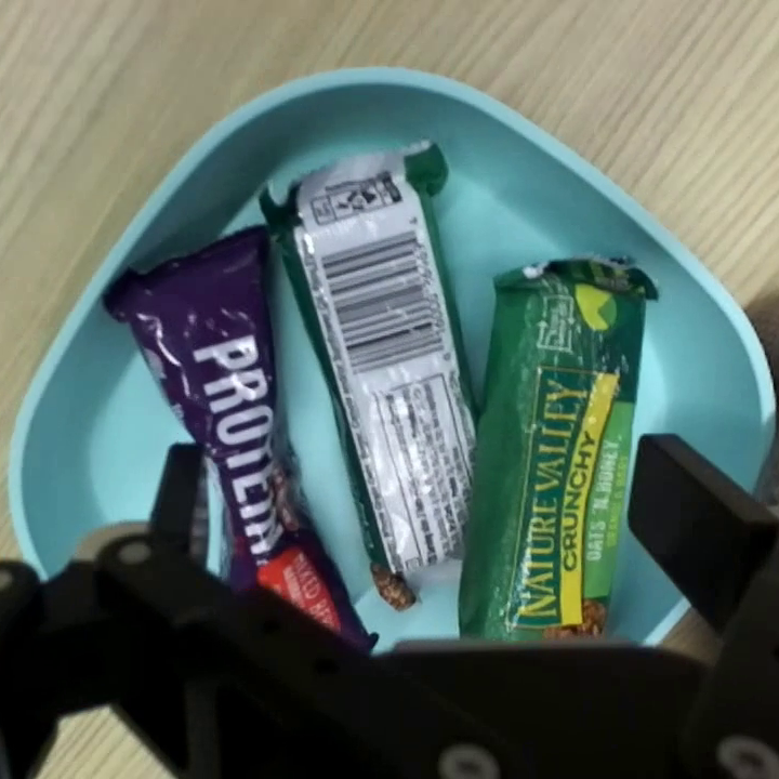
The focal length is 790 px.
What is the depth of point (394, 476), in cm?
21.3
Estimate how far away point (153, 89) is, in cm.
21.8
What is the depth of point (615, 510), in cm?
21.0
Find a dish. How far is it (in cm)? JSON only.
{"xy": [383, 79], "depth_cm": 18.8}
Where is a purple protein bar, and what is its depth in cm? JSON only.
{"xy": [210, 324], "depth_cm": 20.3}
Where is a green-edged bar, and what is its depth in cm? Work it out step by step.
Location: (383, 313)
Edges: (345, 158), (462, 545)
Size in pixels = sqrt((462 - 345)^2 + (545 - 158)^2) = 404 px
Physical size: about 11.0 cm
Depth = focal length * physical size / size in pixels = 790 * 11.0 / 404 = 21.5 cm
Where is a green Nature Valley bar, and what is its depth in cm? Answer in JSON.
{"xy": [541, 465], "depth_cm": 19.8}
